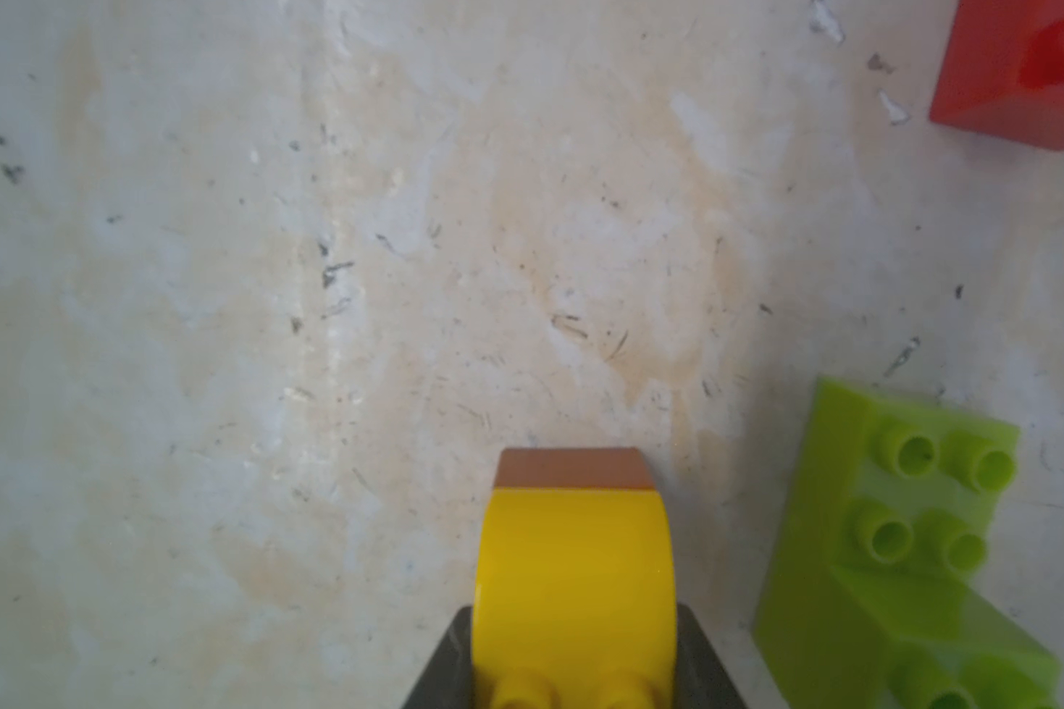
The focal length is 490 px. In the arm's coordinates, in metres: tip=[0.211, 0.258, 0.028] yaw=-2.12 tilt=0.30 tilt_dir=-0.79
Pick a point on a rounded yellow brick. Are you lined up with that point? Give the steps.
Rounded yellow brick: pixel (573, 553)
Where the gripper would land: (581, 617)
Offset right in the image: about -0.002 m
Offset up in the image: about 0.022 m
Image right, in the arm's axes = (cos(yaw), sin(yaw)) = (cos(-2.12), sin(-2.12)) = (-0.522, -0.853)
Image up, in the arm's axes = (-sin(yaw), cos(yaw)) = (0.853, -0.522)
Move = offset right * image right + offset up * image up = -0.002 * (-0.522, -0.853) + 0.022 * (0.853, -0.522) = (0.020, -0.010) m
Goal = tip + move = (0.211, 0.258) + (0.020, -0.010) = (0.231, 0.248) m
Length of the move = sqrt(0.020^2 + (-0.010)^2) = 0.022 m
Lined up (within 0.02 m)? 0.022 >= 0.02, so no
